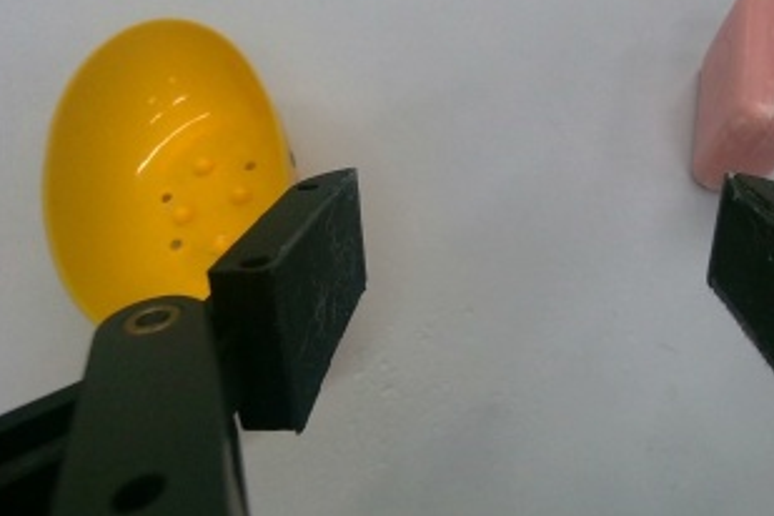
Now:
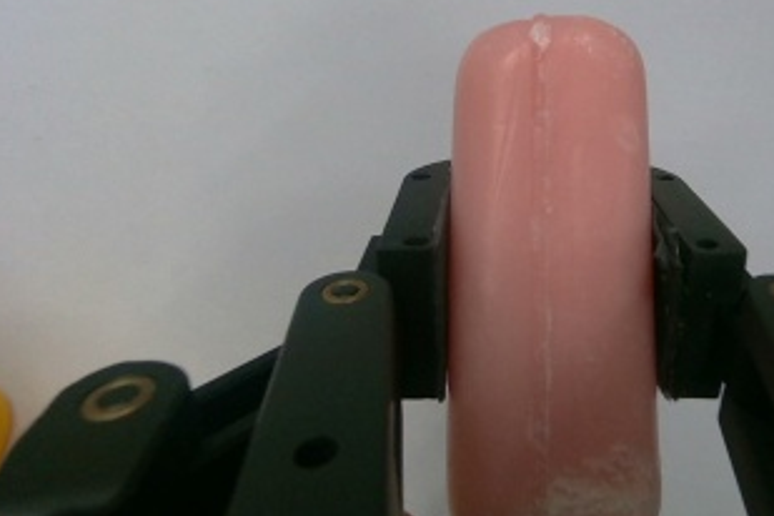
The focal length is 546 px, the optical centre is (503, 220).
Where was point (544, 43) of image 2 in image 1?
moved
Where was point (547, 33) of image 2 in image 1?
moved
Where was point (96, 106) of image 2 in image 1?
out of view
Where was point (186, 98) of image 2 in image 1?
out of view
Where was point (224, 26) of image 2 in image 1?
out of view
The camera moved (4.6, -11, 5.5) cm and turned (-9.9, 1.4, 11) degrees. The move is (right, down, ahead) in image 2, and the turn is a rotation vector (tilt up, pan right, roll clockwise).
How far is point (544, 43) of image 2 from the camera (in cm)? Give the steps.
In image 1: it moved, so can't triangulate
Depth ≈ 6.9 cm
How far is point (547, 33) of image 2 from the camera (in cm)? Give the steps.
In image 1: it moved, so can't triangulate
Depth ≈ 6.9 cm
